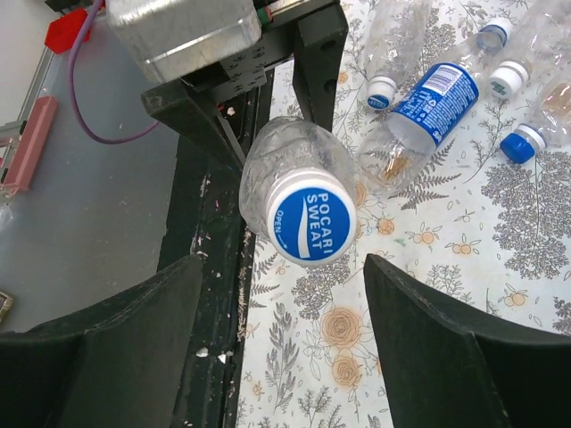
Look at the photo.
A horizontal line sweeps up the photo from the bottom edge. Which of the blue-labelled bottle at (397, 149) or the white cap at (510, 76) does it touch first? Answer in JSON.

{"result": "the blue-labelled bottle"}

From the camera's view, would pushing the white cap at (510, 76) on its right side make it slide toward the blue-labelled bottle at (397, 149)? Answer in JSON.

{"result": "yes"}

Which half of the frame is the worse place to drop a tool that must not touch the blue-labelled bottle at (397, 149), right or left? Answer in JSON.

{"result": "right"}

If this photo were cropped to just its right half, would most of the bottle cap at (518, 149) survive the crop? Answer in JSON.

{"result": "yes"}

